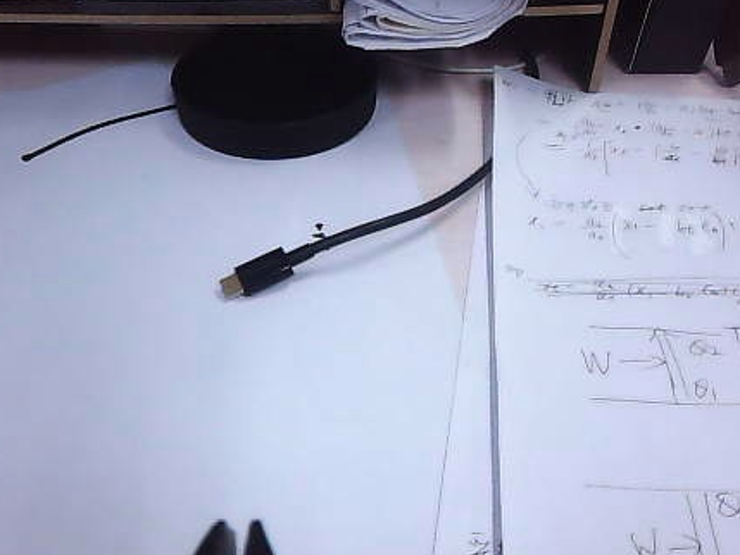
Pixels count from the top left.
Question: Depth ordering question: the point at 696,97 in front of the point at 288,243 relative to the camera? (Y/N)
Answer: N

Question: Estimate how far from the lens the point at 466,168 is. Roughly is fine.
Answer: 0.35 meters

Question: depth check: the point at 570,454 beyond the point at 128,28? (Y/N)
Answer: N

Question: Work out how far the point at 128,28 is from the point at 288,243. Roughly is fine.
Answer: 0.22 meters

